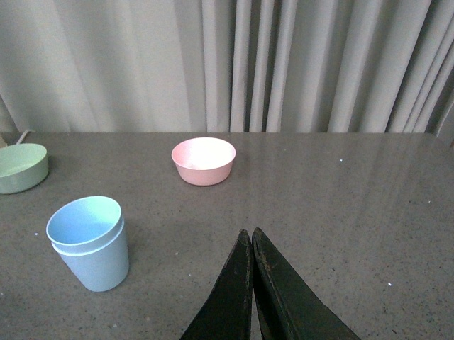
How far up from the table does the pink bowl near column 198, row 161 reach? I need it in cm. ~4.4cm
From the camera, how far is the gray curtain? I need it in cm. ~63.5cm
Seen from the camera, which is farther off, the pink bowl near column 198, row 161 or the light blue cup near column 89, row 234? the pink bowl
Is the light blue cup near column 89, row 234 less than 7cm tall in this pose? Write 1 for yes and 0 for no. 0
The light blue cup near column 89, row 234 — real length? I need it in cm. ~11.4cm
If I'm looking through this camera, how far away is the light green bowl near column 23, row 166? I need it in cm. ~56.2cm
